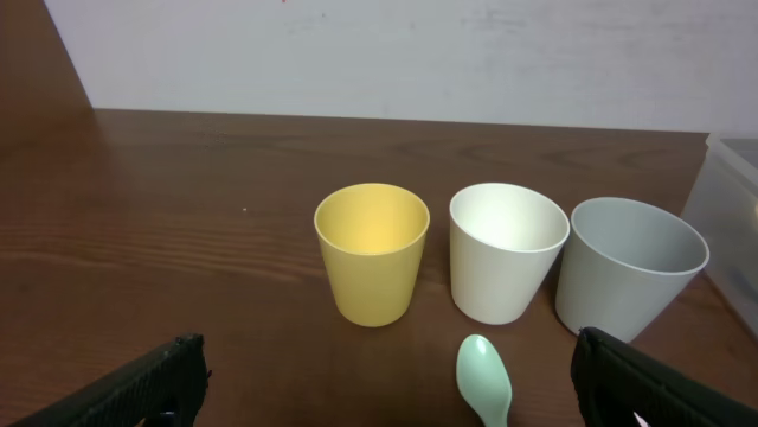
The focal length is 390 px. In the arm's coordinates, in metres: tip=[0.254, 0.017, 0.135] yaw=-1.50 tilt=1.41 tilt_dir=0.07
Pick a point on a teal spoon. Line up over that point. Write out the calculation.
Teal spoon: pixel (482, 378)
Spot straight below the gripper: below the image
Offset right in the image ≈ 0.068 m
Offset up in the image ≈ 0.076 m
Image right, in the arm's axes = (cos(yaw), sin(yaw)) = (cos(-1.50), sin(-1.50)) = (0.071, -0.997)
Image up, in the arm's axes = (-sin(yaw), cos(yaw)) = (0.997, 0.071)
Move = offset right * image right + offset up * image up = 0.068 * (0.071, -0.997) + 0.076 * (0.997, 0.071) = (0.081, -0.062) m
Target = tip + move = (0.254, 0.017) + (0.081, -0.062) = (0.335, -0.045) m
Distance to move = sqrt(0.081^2 + (-0.062)^2) = 0.102 m
Lined up already (within 0.02 m)? 0.102 >= 0.02, so no
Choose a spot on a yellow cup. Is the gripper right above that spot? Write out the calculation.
Yellow cup: pixel (372, 215)
Spot straight below the gripper: below the image
Offset right in the image ≈ -0.004 m
Offset up in the image ≈ 0.180 m
Image right, in the arm's axes = (cos(yaw), sin(yaw)) = (cos(-1.50), sin(-1.50)) = (0.071, -0.997)
Image up, in the arm's axes = (-sin(yaw), cos(yaw)) = (0.997, 0.071)
Move = offset right * image right + offset up * image up = -0.004 * (0.071, -0.997) + 0.180 * (0.997, 0.071) = (0.179, 0.017) m
Target = tip + move = (0.254, 0.017) + (0.179, 0.017) = (0.433, 0.034) m
Distance to move = sqrt(0.179^2 + 0.017^2) = 0.180 m
Lined up (within 0.02 m)? 0.180 >= 0.02, so no
